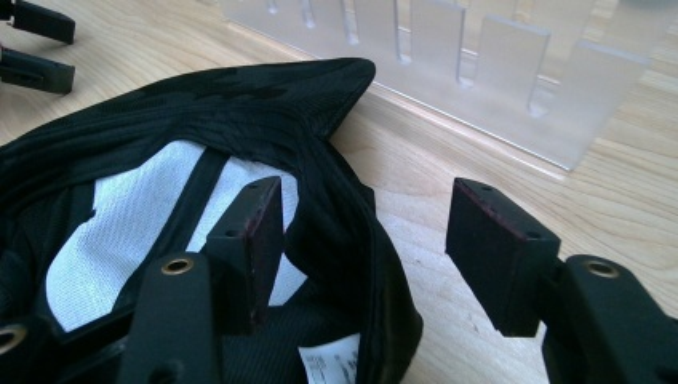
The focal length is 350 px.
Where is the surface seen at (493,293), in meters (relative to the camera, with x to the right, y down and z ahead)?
(0.036, 0.024, 0.080)

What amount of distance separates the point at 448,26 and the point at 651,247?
0.14 metres

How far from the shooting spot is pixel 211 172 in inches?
7.43

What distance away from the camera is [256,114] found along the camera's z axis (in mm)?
183

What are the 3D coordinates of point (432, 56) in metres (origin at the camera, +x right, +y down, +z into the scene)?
(0.051, -0.073, 0.188)

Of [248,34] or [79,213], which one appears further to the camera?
[248,34]

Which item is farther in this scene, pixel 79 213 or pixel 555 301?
pixel 79 213

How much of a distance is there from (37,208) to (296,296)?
154 mm

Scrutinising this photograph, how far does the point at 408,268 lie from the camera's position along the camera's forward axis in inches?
6.37

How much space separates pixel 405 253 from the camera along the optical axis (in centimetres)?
16.6

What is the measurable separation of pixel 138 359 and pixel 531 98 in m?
0.18

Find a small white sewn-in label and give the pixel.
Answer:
(333,362)

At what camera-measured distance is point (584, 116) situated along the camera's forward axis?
0.512ft

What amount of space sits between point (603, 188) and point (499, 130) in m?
0.06

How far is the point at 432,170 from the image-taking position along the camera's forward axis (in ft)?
0.63

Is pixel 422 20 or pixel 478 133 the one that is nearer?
pixel 422 20

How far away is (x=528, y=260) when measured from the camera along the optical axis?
0.07 m

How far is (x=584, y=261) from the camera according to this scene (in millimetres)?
67
